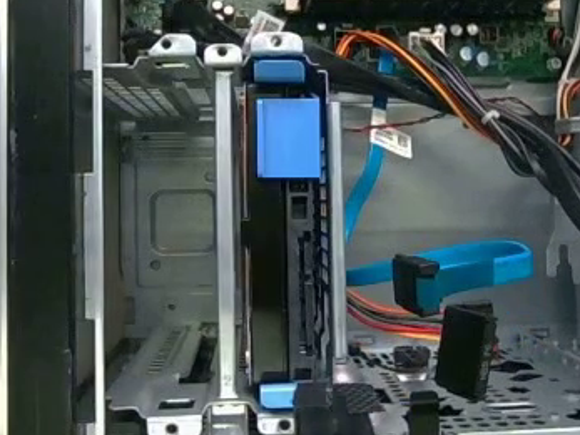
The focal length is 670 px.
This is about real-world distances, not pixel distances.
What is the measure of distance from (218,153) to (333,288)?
6.0 centimetres

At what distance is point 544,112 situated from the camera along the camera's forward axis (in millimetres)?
370

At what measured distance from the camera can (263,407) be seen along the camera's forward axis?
21.8 cm

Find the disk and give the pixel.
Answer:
(291, 270)

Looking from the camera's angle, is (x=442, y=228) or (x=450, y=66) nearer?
(x=450, y=66)

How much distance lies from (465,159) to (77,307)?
0.252m

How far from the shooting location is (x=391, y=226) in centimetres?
38.0

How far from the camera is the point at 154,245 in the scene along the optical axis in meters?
0.368

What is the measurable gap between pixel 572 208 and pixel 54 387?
20.1cm

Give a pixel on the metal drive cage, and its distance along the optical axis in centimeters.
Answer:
(159, 250), 36.8 centimeters

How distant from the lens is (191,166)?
36.9 cm

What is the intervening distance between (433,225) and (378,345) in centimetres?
7.7

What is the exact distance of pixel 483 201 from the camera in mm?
383

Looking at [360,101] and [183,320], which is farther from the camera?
[183,320]

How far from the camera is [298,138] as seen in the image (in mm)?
217

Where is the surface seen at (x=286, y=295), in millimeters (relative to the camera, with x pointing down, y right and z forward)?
(25, -1, 222)

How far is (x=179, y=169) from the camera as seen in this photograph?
14.50 inches

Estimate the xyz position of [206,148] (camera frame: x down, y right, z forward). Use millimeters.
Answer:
(-39, -46, 368)

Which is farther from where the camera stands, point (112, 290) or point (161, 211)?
point (161, 211)
